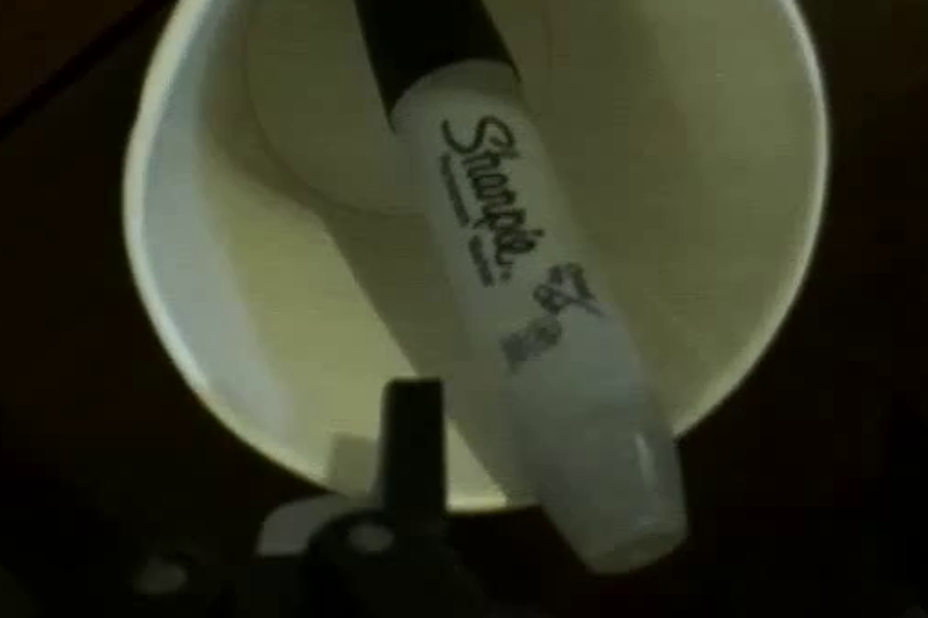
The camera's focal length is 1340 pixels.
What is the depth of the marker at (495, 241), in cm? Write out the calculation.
Real size ≈ 2.1 cm
Edges: (441, 265), (570, 209)
Size in pixels = sqrt((570 - 441)^2 + (265 - 209)^2) = 141 px
Depth = focal length * real size / size in pixels = 1340 * 2.1 / 141 = 20.0 cm
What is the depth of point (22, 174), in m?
0.272
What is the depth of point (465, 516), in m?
0.309
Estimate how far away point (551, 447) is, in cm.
17.5
